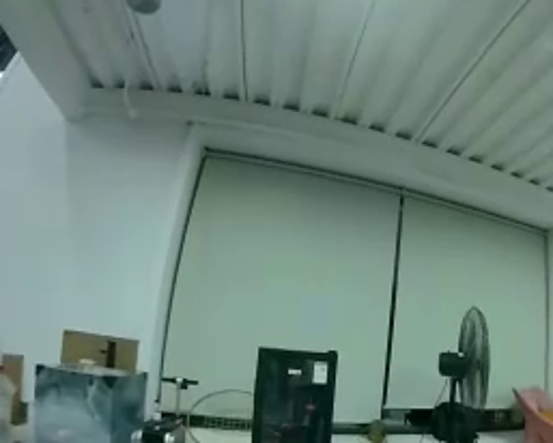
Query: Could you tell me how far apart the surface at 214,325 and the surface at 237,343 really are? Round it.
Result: 23 cm.
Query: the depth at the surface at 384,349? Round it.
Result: 244 cm.
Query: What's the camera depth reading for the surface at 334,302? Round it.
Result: 260 cm.
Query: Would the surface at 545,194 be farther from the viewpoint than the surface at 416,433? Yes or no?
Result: Yes.
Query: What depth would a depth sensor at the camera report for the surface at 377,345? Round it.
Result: 246 cm.
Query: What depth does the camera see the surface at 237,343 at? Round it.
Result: 250 cm.
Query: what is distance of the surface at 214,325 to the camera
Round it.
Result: 255 cm.
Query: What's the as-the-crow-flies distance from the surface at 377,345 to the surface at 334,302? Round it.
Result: 52 cm.
